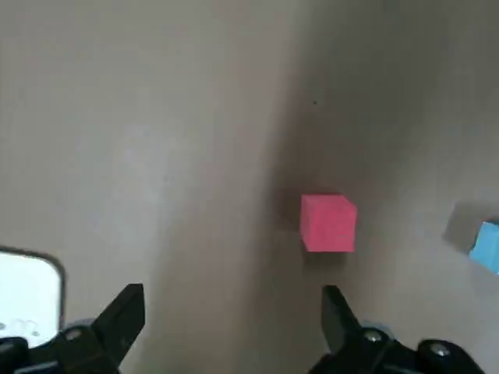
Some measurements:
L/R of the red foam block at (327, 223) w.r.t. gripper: Right
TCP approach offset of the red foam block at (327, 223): 22.3 centimetres
